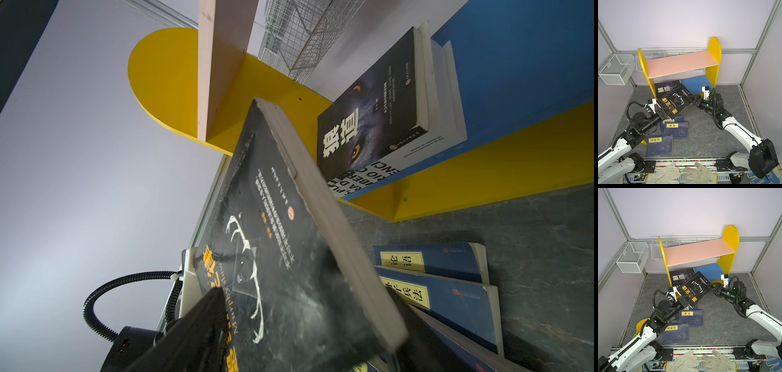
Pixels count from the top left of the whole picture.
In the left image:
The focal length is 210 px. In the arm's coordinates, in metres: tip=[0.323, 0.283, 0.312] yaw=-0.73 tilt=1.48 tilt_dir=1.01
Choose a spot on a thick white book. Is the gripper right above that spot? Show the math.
Thick white book: pixel (446, 106)
Spot straight below the gripper: (511, 349)
Error right in the picture ≈ 0.089 m (measured parallel to the ground, though from here the point appears left of the landing spot)
Error up in the picture ≈ 0.172 m
Picture right, in the arm's axes = (cos(yaw), sin(yaw)) = (cos(-0.73), sin(-0.73)) = (0.745, -0.667)
Picture up, in the arm's axes = (-sin(yaw), cos(yaw)) = (0.667, 0.745)
Move = error right * picture right + error up * picture up = 0.089 * (0.745, -0.667) + 0.172 * (0.667, 0.745) = (0.181, 0.069) m
New position = tip + move = (0.323, 0.283) + (0.181, 0.069) = (0.504, 0.352) m
Distance to move = sqrt(0.181^2 + 0.069^2) = 0.194 m
Lined up (within 0.02 m)? 0.194 >= 0.02, so no
